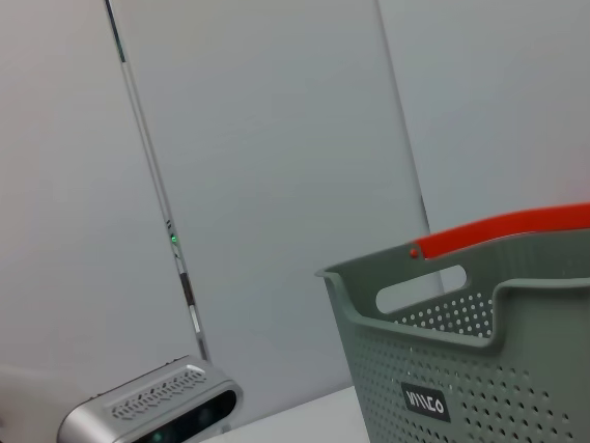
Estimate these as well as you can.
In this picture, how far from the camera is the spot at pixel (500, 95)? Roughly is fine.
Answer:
Looks like 0.72 m.
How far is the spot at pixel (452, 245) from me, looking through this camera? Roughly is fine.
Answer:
About 0.66 m.
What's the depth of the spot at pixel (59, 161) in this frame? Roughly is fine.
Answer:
0.77 m or so.
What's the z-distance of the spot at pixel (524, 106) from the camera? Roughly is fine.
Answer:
It's 0.69 m away.
